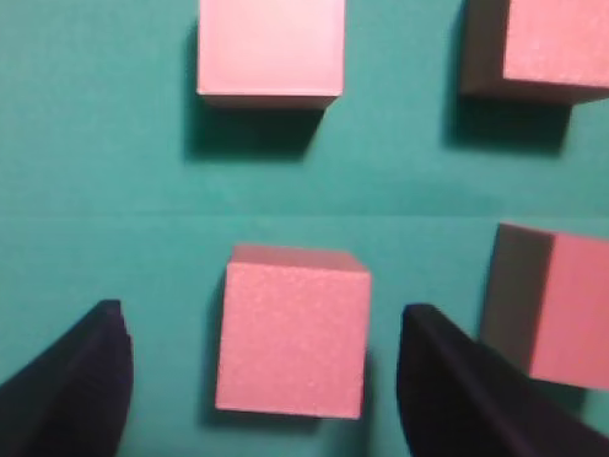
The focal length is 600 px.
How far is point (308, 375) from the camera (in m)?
0.123
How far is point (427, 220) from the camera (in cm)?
15.3
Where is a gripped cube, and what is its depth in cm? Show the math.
Position in the image: (295, 302)
Edge pixels: (222, 326), (365, 337)
Apparent size = sqrt((365 - 222)^2 + (337 - 326)^2) = 143 px
Actual size ≈ 2.9 cm
Distance from the camera = focal length * actual size / apparent size = 600 * 2.9 / 143 = 12.2 cm
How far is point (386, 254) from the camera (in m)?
0.153
